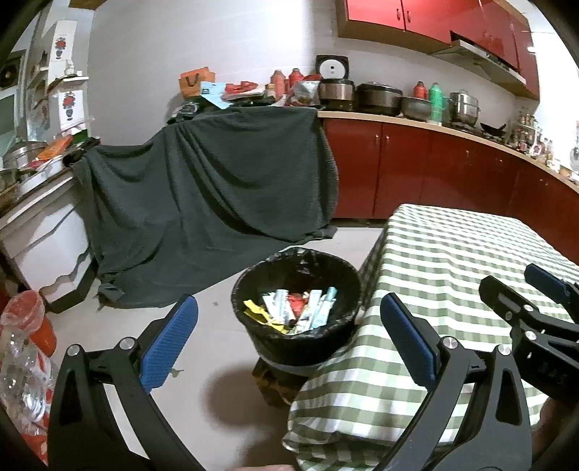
Prompt: I need to know which of pixel 224,67 and the green-and-white checked cloth located at 452,261 is farther from the camera.
Response: Pixel 224,67

Prompt: The pale tiled floor located at 216,320 — depth? Use metres.
Response: 0.92 m

Prompt: Which is at a greater distance from the camera, the dark green ribbed cloth located at 210,188 or the spot located at 297,290?
Response: The dark green ribbed cloth

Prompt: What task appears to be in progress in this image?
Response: The gripper appears to be collecting small items or litter in a round black container.

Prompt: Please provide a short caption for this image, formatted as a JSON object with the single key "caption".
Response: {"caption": "A robotic gripper's view of a kitchen with red cabinets and a black container"}

Prompt: What depth would a depth sensor at the camera report for pixel 153,80? Use metres.
Response: 1.42 m

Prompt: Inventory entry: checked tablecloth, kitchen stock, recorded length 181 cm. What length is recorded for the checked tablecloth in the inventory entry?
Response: The recorded length of the checked tablecloth is 181 cm.

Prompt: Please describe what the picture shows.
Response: The picture shows a kitchen with red cabinets, a table covered with a checked cloth, a dark draped cloth, and a black round container holding colourful items, with black and blue gripper parts in the foreground.

